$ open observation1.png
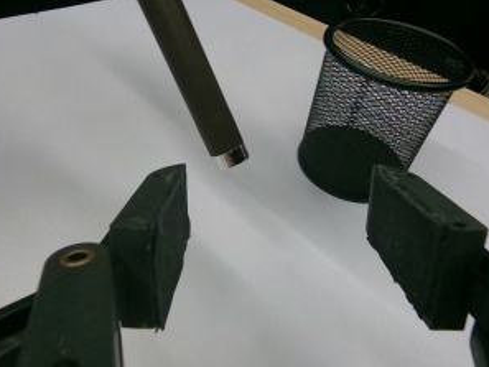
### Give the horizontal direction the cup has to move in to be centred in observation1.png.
left

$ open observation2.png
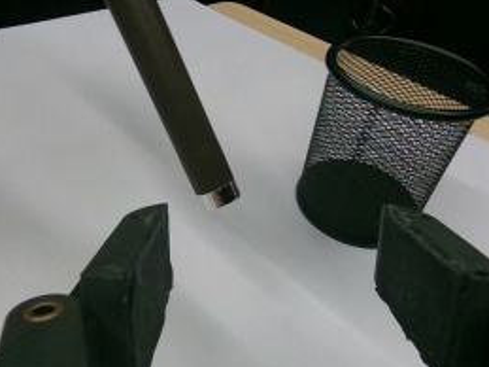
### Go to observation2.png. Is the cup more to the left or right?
right

